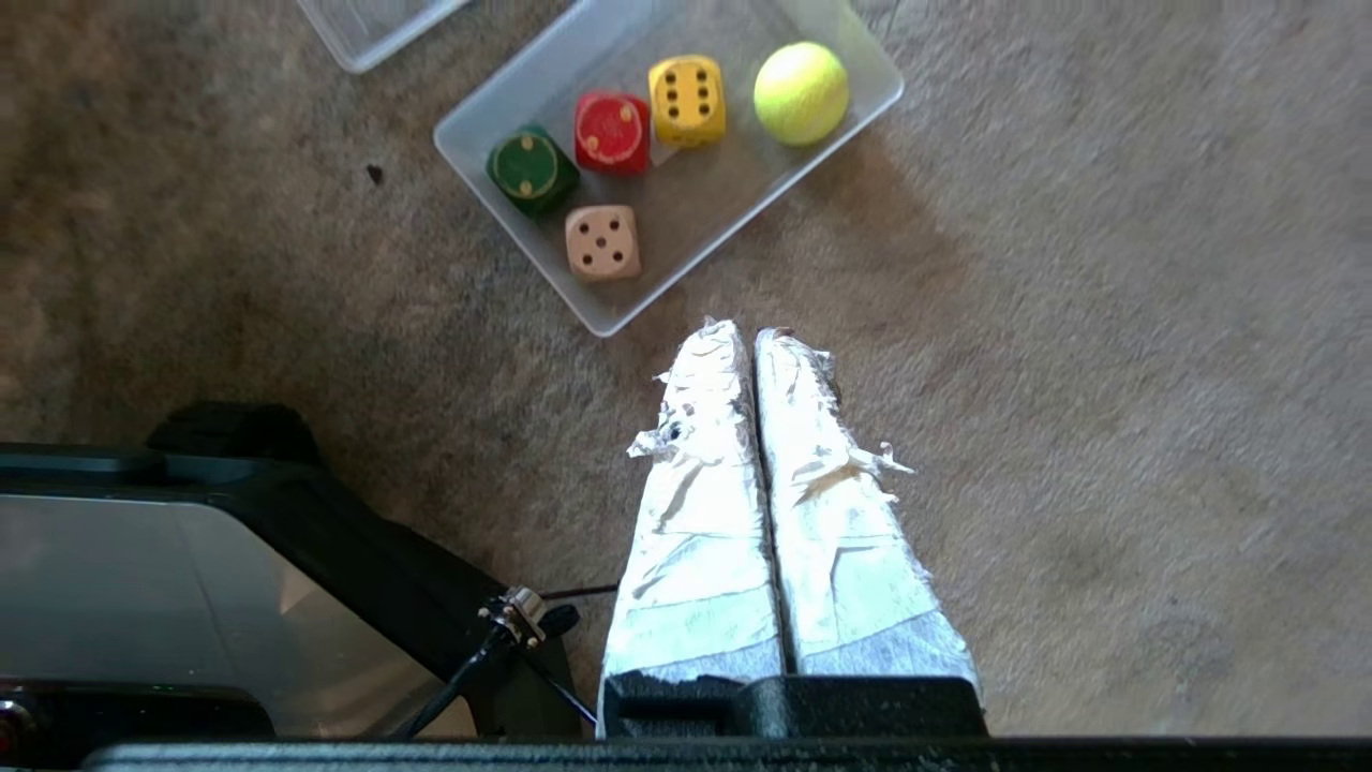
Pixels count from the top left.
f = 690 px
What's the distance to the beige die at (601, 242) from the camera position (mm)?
494 millimeters
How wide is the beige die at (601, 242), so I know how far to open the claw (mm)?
51 millimeters
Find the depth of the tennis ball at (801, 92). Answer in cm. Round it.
47 centimeters
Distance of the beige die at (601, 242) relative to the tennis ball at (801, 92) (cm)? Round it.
17 centimeters
